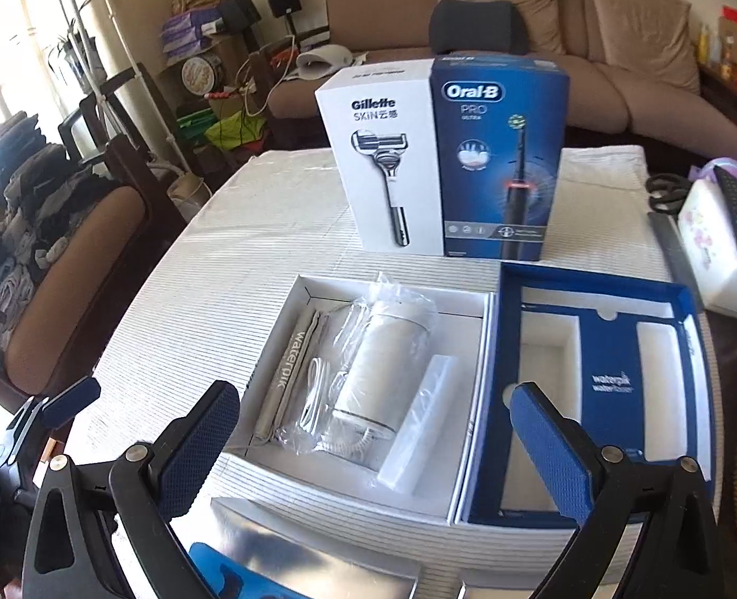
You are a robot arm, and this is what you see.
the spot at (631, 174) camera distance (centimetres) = 38
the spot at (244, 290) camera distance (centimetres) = 41
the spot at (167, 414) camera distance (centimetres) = 32
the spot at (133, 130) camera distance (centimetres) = 113
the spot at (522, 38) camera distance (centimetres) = 83
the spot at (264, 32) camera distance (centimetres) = 131
